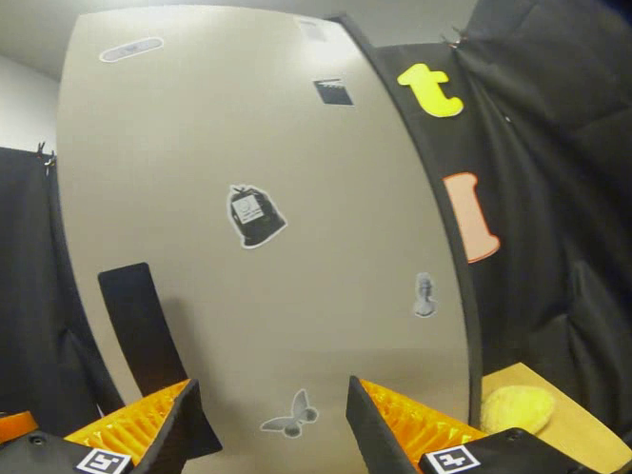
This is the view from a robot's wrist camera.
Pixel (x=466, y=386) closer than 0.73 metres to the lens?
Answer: yes
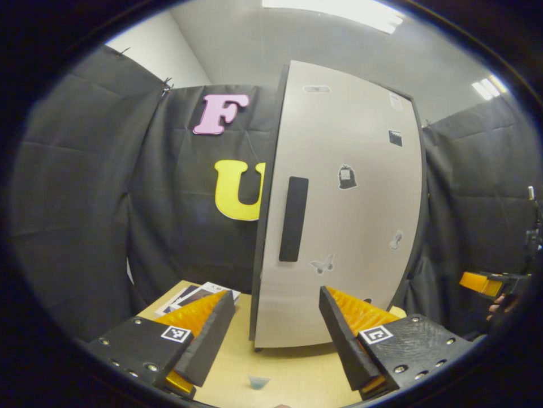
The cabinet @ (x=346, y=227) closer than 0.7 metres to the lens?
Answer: yes
